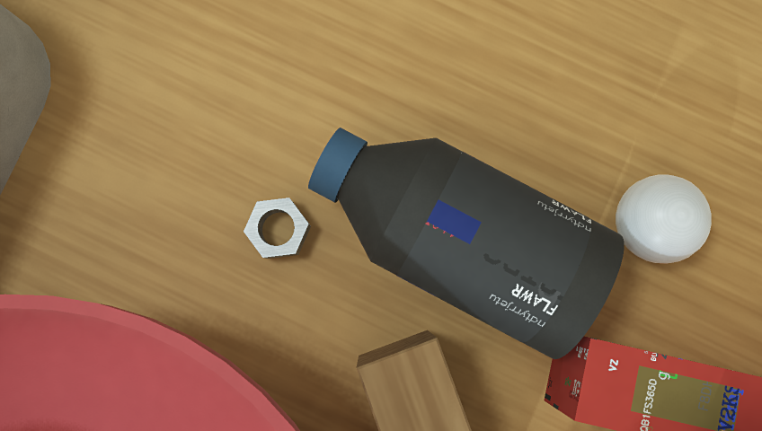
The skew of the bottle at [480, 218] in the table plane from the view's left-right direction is 28 deg.
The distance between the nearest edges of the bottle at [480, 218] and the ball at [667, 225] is 7 mm.
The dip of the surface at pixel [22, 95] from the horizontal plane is 90 deg.
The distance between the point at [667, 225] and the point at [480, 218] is 85 mm.
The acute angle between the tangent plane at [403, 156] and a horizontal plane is 45 deg.
